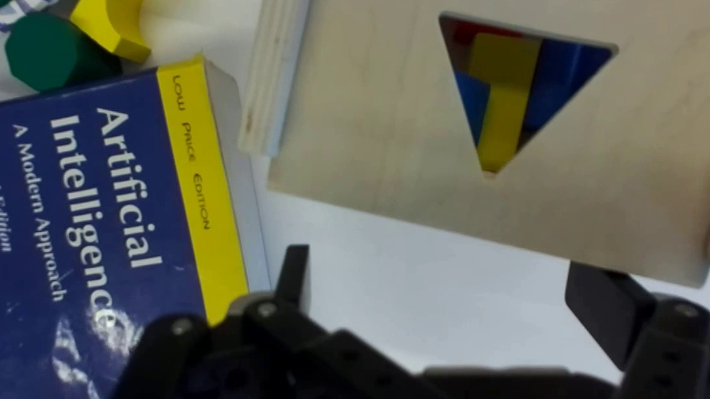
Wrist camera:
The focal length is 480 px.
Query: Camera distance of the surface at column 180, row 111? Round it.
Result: 23 centimetres
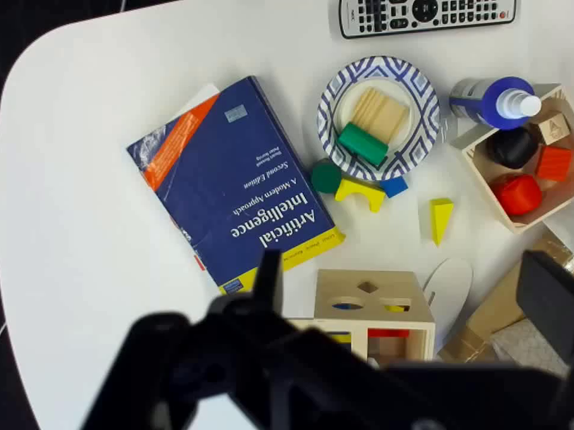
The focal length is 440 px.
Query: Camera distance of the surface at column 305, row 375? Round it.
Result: 9 centimetres
